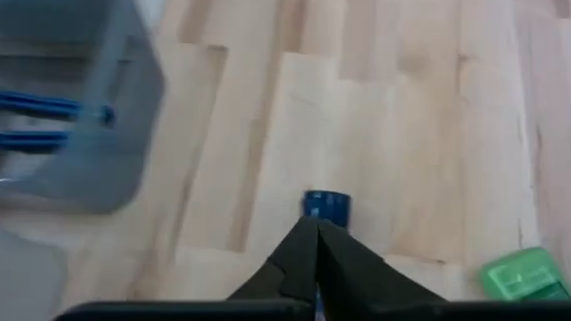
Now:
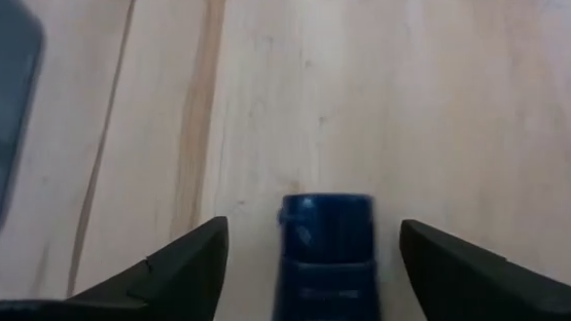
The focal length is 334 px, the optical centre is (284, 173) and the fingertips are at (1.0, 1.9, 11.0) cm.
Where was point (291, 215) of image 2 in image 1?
[308, 199]
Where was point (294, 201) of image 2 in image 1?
[310, 194]
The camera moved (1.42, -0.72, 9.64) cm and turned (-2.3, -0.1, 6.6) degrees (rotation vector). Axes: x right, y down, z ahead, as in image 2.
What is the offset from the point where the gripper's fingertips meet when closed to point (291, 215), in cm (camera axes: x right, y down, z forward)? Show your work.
In image 1: (308, 199)
Lens distortion: small
Corrected for the turn = (308, 199) rotated by (2.3, 0.1, -6.6) degrees = (311, 183)
Shift in y = 183 - 215 = -32 px
Pixels from centre = 183 - 173 = 10 px
Depth = (focal length × move down - pixels from centre × move ahead) / shift = (334 × (-0.72) - 10 × 9.64) / (-32) = (-240.48 - 96.4) / (-32) = -336.88 / (-32) = 10.5 cm
Right of the camera = (x - centre x) × depth / focal length = (291 - 284) × 10.5 / 334 = 0.2 cm
Down from the camera = (y - centre y) × depth / focal length = (215 - 173) × 10.5 / 334 = 1.3 cm
From the fingertips = (right, down, depth) - fingertips = (0.2, 1.3, 10.5) - (1.0, 1.9, 11.0) = (-0.8, -0.6, -0.5) cm
Would closing now pinch that exact spot? yes
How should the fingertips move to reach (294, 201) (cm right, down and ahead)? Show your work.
In image 1: (310, 194)
Lens distortion: small
Corrected for the turn = (310, 194) rotated by (2.3, 0.1, -6.6) degrees = (312, 177)
Shift in y = 177 - 201 = -24 px
Pixels from centre = 177 - 173 = 4 px
Depth = (focal length × move down - pixels from centre × move ahead) / shift = (334 × (-0.72) - 4 × 9.64) / (-24) = (-240.48 - 38.56) / (-24) = -279.04 / (-24) = 11.6 cm
Right of the camera = (x - centre x) × depth / focal length = (294 - 284) × 11.6 / 334 = 0.3 cm
Down from the camera = (y - centre y) × depth / focal length = (201 - 173) × 11.6 / 334 = 1.0 cm
From the fingertips = (right, down, depth) - fingertips = (0.3, 1.0, 11.6) - (1.0, 1.9, 11.0) = (-0.7, -0.9, 0.6) cm
Would closing now pinch that exact spot? maybe
